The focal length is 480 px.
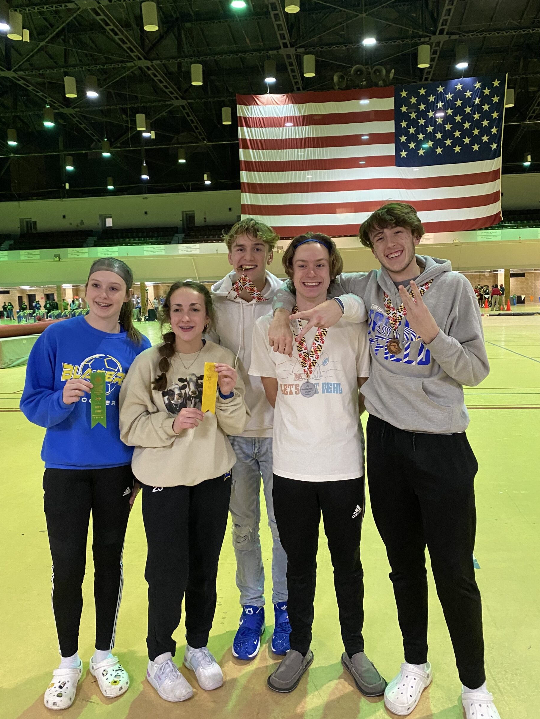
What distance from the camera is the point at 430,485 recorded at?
1.63m

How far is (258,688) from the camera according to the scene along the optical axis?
5.99 feet

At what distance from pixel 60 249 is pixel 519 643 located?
28.3 meters

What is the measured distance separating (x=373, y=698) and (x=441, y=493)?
2.71 feet

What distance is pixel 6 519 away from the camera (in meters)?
3.31

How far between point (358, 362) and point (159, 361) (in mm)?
759

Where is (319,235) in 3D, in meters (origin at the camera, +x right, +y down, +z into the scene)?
(0.19, -0.48, 1.85)

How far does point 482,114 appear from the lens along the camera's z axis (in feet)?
27.8

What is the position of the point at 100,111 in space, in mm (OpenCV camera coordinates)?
(-7321, -10691, 20453)

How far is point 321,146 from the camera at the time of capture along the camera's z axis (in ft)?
28.8

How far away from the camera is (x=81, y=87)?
18.5 m

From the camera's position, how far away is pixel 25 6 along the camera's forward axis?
11.0 meters

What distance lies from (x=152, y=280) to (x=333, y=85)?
580 inches

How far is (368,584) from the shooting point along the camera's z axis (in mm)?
2509

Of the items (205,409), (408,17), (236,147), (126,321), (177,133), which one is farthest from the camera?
(236,147)

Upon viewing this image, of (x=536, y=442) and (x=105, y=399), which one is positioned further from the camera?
(x=536, y=442)

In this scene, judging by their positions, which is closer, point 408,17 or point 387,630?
point 387,630

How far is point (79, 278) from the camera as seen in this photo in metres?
26.9

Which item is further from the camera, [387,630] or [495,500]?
[495,500]

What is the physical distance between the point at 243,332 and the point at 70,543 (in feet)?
3.53

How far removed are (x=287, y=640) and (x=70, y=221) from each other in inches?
1308

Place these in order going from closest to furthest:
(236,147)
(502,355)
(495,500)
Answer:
(495,500)
(502,355)
(236,147)

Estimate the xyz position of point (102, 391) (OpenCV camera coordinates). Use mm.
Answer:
(-606, 114, 1731)
